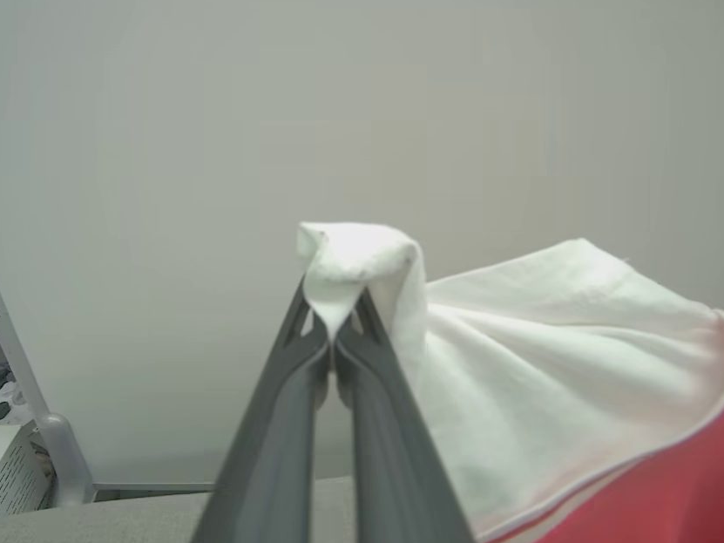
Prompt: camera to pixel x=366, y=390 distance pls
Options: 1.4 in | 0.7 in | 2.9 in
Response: 2.9 in

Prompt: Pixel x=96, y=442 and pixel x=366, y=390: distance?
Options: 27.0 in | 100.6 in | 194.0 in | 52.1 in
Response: 27.0 in

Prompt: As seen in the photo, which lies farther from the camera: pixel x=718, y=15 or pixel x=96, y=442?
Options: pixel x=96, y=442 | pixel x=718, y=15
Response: pixel x=96, y=442

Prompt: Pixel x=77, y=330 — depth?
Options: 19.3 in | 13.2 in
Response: 19.3 in

